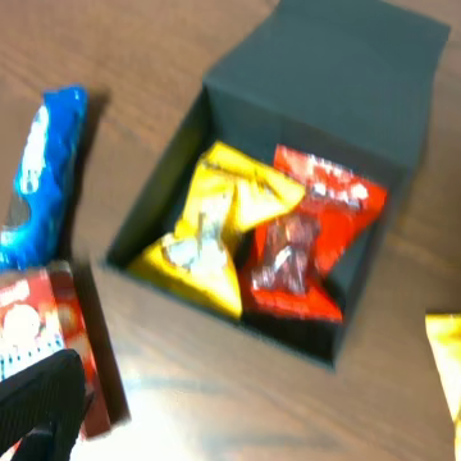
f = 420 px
does the small yellow packet at [242, 194] fall within 0.12 m of gripper tips
Return JSON.
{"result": false}

